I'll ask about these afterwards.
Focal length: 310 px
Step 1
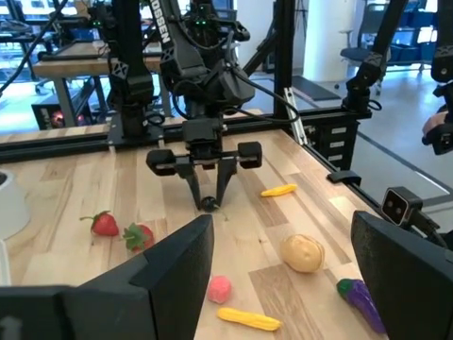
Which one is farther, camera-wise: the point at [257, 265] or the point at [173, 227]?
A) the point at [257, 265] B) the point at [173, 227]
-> B)
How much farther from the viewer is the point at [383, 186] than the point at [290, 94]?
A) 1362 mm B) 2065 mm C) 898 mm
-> A)
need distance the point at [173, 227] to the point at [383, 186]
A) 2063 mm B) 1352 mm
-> A)
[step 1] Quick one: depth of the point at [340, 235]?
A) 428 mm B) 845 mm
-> A)
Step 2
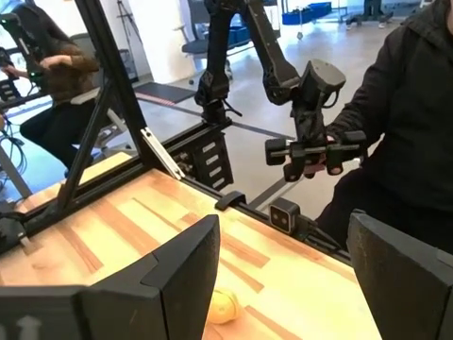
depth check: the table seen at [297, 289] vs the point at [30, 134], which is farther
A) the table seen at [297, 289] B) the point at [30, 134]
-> B)
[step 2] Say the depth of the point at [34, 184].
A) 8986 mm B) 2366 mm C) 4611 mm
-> B)
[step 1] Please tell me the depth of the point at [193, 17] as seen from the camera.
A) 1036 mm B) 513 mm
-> B)
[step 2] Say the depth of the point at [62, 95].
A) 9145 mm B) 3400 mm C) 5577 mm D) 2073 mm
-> D)
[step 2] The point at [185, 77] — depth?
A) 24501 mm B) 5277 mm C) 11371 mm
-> B)
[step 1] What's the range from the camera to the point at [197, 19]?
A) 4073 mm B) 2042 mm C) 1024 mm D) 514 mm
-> D)
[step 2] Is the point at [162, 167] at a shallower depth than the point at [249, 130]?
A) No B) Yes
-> B)
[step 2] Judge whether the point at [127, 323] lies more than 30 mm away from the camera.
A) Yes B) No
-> A)
